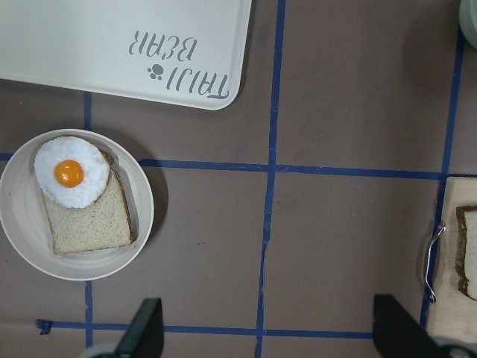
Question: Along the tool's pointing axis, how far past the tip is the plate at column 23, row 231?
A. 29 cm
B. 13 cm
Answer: A.

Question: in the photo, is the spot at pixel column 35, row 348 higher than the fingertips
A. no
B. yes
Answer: A.

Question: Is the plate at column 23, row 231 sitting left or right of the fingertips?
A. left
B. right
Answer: A.

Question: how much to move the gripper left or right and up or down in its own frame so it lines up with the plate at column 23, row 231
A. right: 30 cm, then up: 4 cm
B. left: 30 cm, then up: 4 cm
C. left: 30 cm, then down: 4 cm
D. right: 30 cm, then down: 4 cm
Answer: C.

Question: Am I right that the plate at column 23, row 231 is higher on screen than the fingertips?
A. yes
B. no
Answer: A.

